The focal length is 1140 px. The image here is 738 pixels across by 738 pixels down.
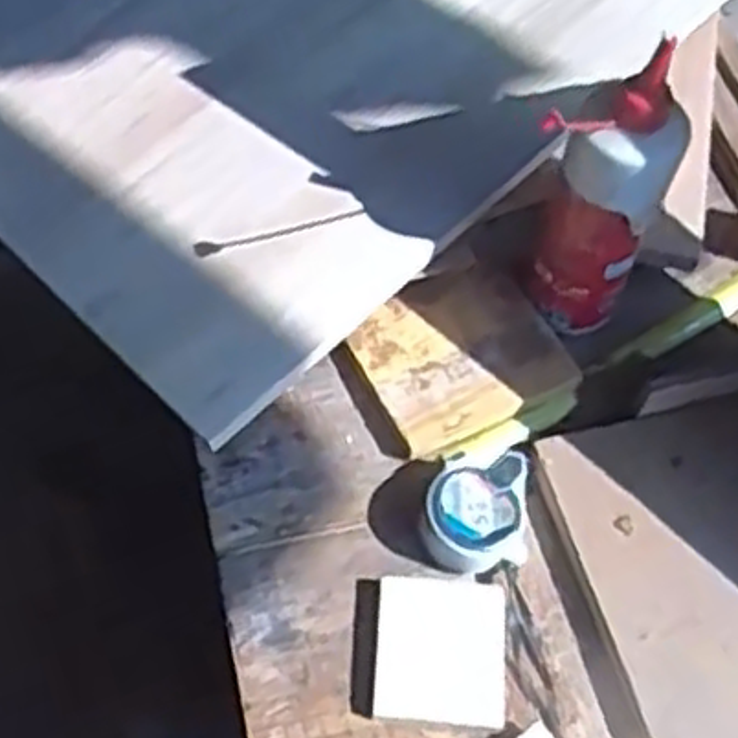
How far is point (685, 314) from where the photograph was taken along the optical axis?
809mm

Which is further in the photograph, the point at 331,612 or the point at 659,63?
the point at 331,612

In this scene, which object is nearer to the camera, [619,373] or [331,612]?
[331,612]

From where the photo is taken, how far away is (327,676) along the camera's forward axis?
0.650m

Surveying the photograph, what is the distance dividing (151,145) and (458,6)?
25.3cm

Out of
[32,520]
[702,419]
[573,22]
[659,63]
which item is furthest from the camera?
[32,520]

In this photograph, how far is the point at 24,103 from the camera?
2.688 feet

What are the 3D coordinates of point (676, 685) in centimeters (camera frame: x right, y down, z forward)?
(17.4, 17.9, 66.4)

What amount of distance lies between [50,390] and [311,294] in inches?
23.56

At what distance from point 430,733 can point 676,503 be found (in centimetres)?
21.3

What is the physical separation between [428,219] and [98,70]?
0.891 feet

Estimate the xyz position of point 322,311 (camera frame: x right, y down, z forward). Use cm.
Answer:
(-3.0, -3.7, 71.9)

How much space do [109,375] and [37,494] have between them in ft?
0.520

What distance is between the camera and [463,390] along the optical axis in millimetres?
734

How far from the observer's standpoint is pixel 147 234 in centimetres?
75.2

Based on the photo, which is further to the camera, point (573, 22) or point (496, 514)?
point (573, 22)

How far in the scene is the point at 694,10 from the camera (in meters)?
0.824

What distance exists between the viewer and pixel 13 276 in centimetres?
120.3

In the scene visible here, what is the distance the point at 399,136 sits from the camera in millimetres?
788

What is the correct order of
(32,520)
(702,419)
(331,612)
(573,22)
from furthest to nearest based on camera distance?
(32,520) → (573,22) → (702,419) → (331,612)

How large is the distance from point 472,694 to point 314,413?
18.8 centimetres

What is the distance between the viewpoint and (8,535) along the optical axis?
4.086 ft

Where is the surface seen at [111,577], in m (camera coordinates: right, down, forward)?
(-0.284, 0.229, 1.247)
